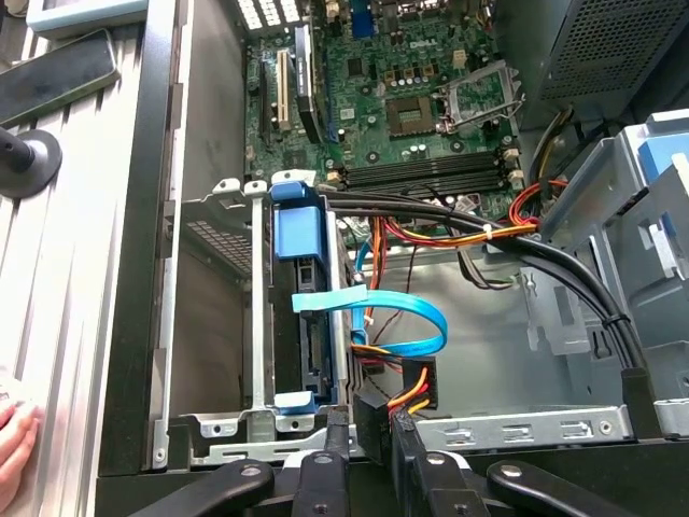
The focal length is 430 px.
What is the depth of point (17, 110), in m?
0.476
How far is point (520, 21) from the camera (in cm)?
34.0
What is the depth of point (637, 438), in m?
0.158
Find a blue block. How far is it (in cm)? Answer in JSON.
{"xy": [297, 225], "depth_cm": 21.8}
